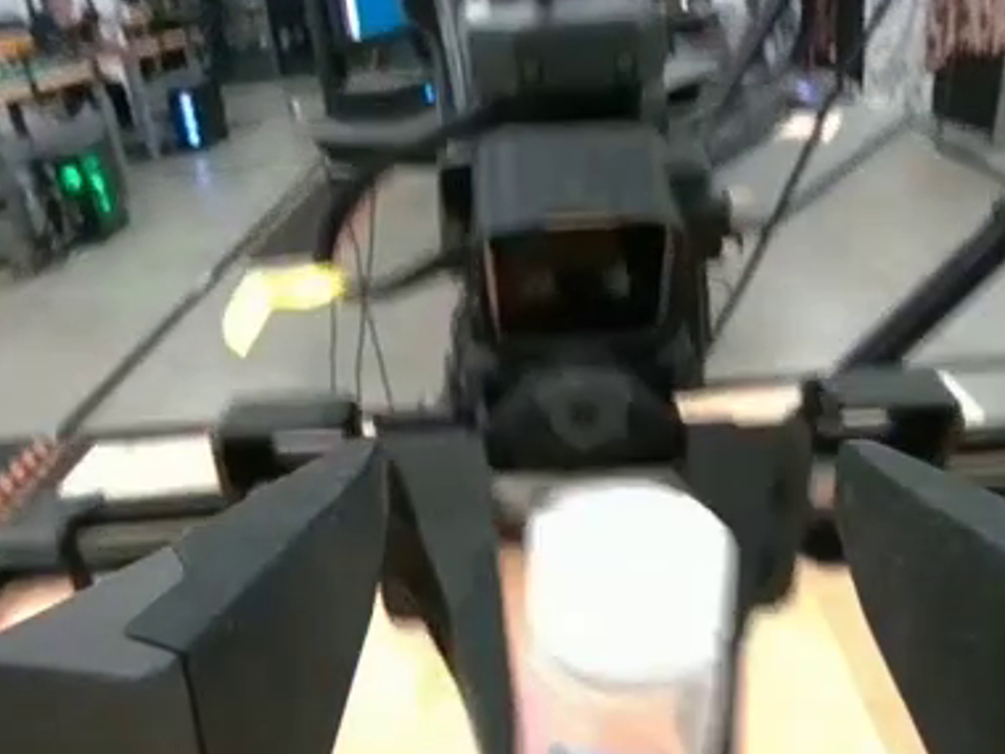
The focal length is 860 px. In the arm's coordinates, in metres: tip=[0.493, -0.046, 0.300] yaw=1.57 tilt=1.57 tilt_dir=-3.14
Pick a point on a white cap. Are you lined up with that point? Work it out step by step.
White cap: pixel (630, 543)
Going straight down, the gripper lands at: (624, 705)
Offset right in the image: about 0.003 m
Offset up in the image: about 0.019 m
Image right, in the arm's axes = (cos(yaw), sin(yaw)) = (cos(1.57), sin(1.57)) = (0.001, 1.000)
Image up, in the arm's axes = (-sin(yaw), cos(yaw)) = (-1.000, 0.001)
Move = offset right * image right + offset up * image up = 0.003 * (0.001, 1.000) + 0.019 * (-1.000, 0.001) = (-0.019, 0.003) m
Goal = tip + move = (0.493, -0.046) + (-0.019, 0.003) = (0.474, -0.043) m
Length of the move = sqrt((-0.019)^2 + 0.003^2) = 0.019 m
Lined up (within 0.02 m)? 0.019 < 0.02, so yes
